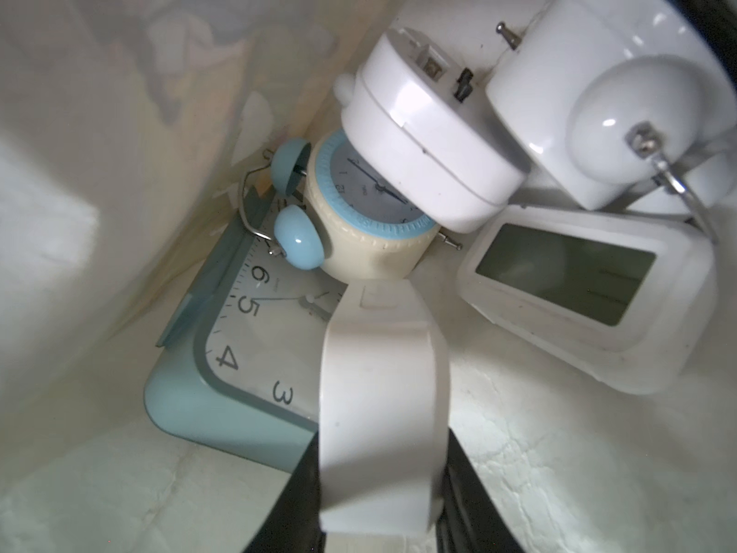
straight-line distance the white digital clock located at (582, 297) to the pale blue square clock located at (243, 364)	13.3 centimetres.
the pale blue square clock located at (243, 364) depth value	13.0 centimetres.
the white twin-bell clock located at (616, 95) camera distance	8.4 centimetres.
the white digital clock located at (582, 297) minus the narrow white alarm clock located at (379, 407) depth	4.1 centimetres.
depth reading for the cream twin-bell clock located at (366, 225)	15.0 centimetres.
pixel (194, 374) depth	11.8 centimetres.
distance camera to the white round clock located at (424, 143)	12.3 centimetres.
